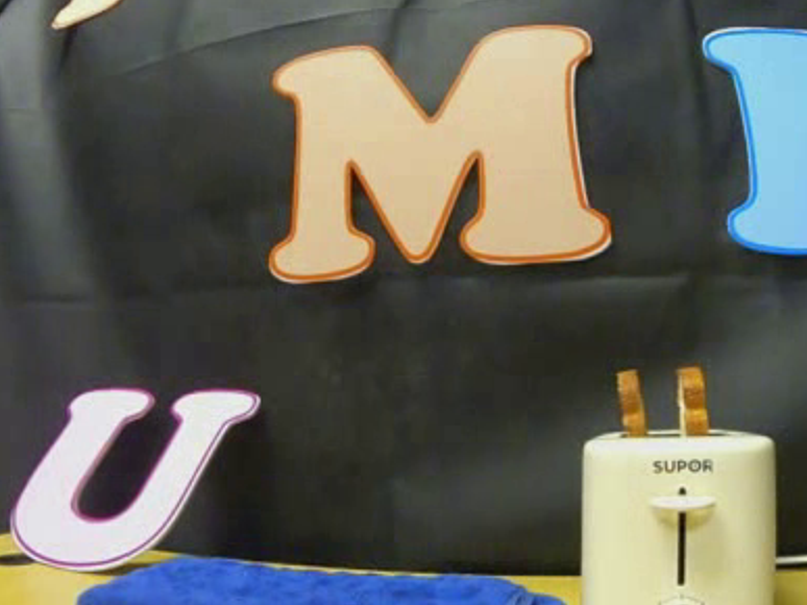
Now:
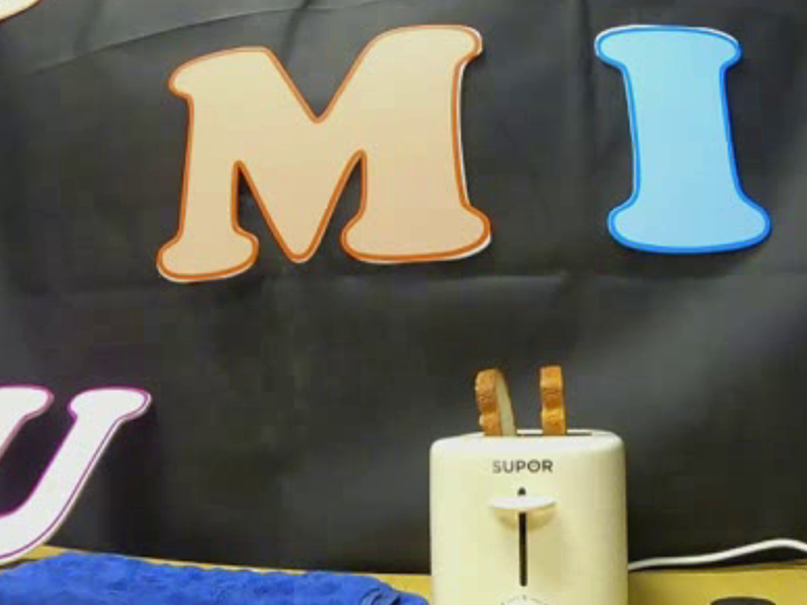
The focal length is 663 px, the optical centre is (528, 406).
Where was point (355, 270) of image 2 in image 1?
[475, 271]
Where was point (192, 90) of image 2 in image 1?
[297, 90]
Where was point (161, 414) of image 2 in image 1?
[271, 416]
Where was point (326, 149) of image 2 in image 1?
[440, 149]
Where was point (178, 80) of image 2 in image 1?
[281, 80]
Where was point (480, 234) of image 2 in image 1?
[601, 235]
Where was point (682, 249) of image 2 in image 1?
[801, 250]
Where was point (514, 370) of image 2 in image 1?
[647, 371]
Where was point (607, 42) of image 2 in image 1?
[715, 44]
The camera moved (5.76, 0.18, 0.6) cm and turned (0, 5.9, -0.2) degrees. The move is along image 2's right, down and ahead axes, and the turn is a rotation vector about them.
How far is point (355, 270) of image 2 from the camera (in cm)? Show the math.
Match in image 1: (475, 271)
Lens distortion: too large to triangulate
Estimated depth ≈ 68.9 cm
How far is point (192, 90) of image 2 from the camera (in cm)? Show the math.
Match in image 1: (297, 90)
Lens distortion: too large to triangulate
Estimated depth ≈ 66.4 cm
